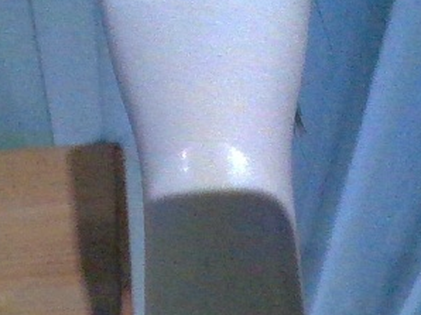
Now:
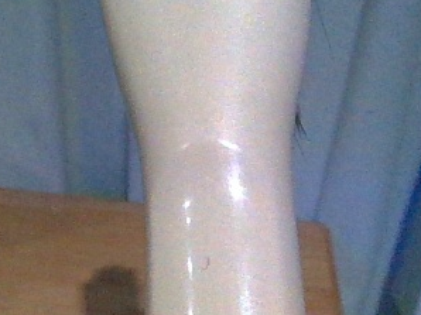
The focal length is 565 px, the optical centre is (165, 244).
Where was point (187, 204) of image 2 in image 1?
moved
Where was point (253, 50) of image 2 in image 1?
moved
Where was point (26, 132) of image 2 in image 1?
hidden
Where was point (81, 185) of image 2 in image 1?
hidden
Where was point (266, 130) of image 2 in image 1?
moved
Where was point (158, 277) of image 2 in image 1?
moved
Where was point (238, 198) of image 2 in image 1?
moved
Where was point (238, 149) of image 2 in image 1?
moved
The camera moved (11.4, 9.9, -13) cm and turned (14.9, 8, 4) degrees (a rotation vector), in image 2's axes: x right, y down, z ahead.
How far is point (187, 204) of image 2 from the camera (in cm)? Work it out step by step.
Same point in image 1: it moved, so can't triangulate
Estimated depth ≈ 8.1 cm
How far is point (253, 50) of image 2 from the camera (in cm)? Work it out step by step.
Same point in image 1: it moved, so can't triangulate
Estimated depth ≈ 8.7 cm
